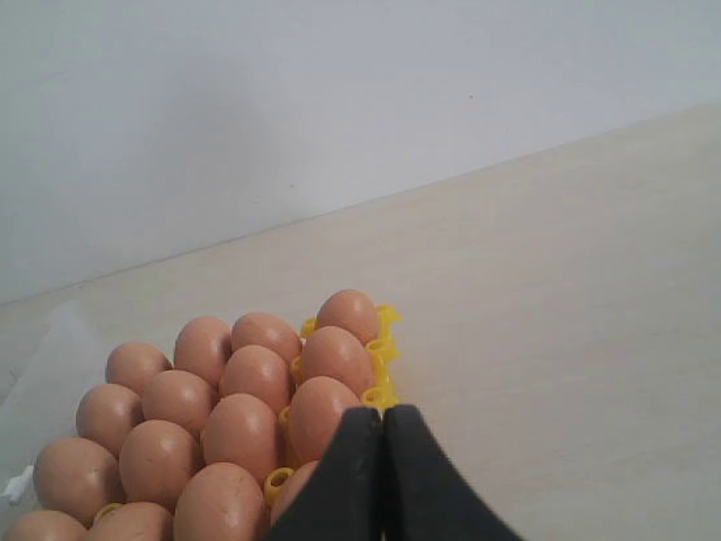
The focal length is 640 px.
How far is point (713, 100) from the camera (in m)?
0.666
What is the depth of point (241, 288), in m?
0.625
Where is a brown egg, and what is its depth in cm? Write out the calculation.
Location: (76, 470)
Edges: (37, 461), (124, 498)
Apparent span = √((124 − 37)² + (498 − 461)²) = 95 px
True span ≈ 5.1 cm
Depth = focal length × true span / apparent span = 640 × 5.1 / 95 = 34.4 cm
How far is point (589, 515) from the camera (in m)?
0.315
